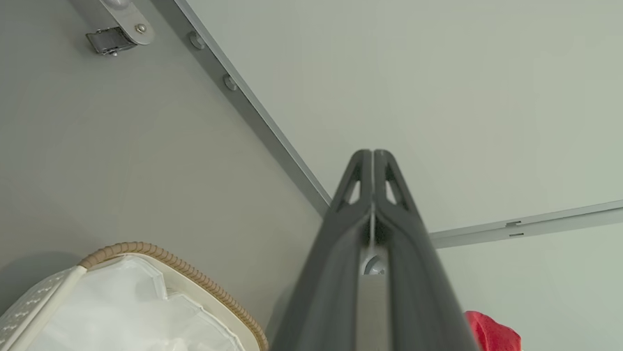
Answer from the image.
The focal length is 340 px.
Input: what depth is the panels at pixel (543, 42) at
Answer in millimeters.
Output: About 474 millimeters.
Input: How far does the panels at pixel (543, 42) sit from pixel (211, 13)? Answer in millimeters.
Output: I get 566 millimeters.
Input: Depth reading at pixel (500, 24)? Answer in millimeters.
Output: Maybe 475 millimeters.
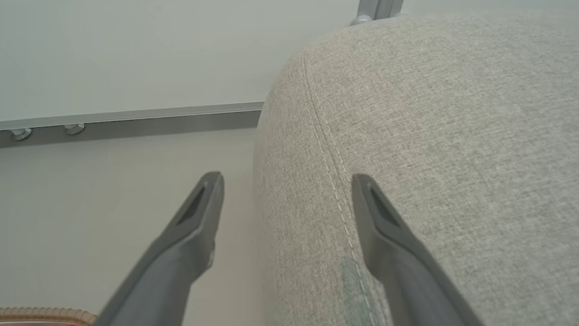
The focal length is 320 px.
Input: what depth is the wall rail at pixel (119, 117) at
Answer in millimeters.
Output: About 587 millimeters.
Input: How far does pixel (166, 58) sit from the wall rail at pixel (119, 117)? Answer in millimeters.
Output: I get 161 millimeters.
Input: Depth reading at pixel (166, 58)? Answer in millimeters.
Output: Maybe 521 millimeters.
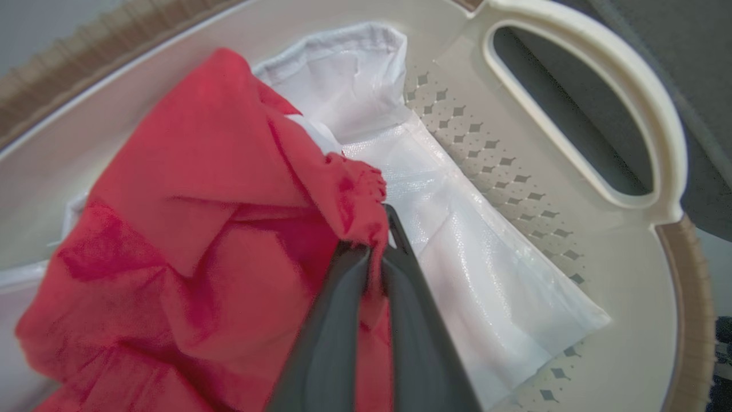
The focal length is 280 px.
Input: what depth is the red clothing at pixel (229, 188) at
Answer in millimeters.
Output: About 93 millimeters.
Input: How far does pixel (205, 32) sit from the red clothing at pixel (229, 188)? Answer in millimeters.
Output: I get 51 millimeters.
Input: Depth reading at pixel (472, 66)? Answer in millimeters.
Output: Maybe 123 millimeters.
